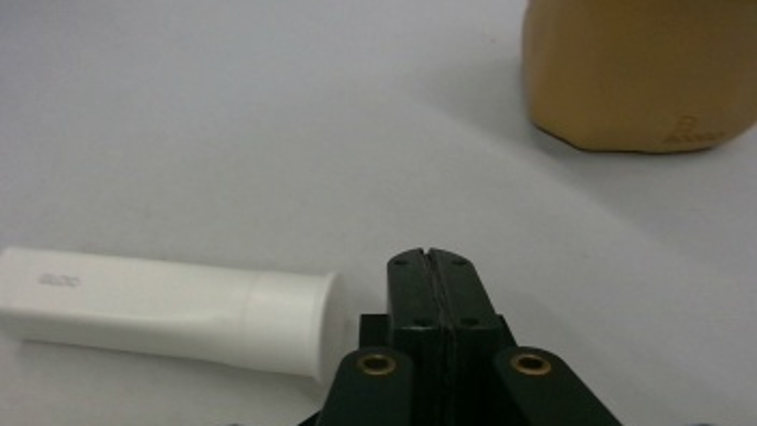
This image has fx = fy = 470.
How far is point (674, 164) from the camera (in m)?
0.157
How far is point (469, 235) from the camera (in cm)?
14.2
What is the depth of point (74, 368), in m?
0.121
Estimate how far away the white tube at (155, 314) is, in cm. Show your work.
Physical size: about 2.3 cm
Edges: (150, 352), (164, 261)
Apparent size = sqrt((164 - 150)^2 + (352 - 261)^2) = 92 px
Distance = focal length * physical size / apparent size = 470 * 2.3 / 92 = 11.8 cm
